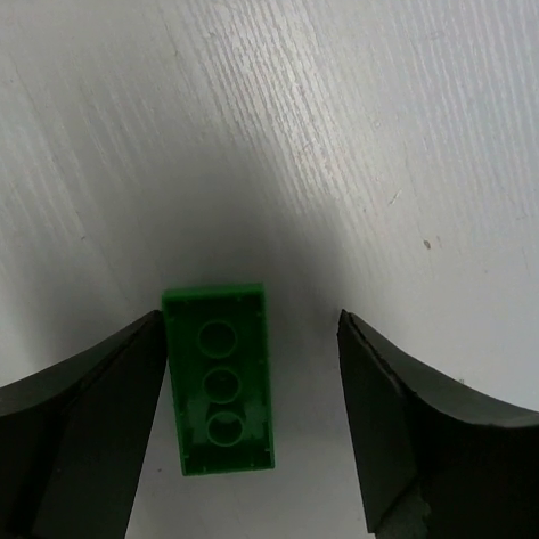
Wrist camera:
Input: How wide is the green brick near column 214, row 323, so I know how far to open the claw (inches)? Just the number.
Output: 1.2
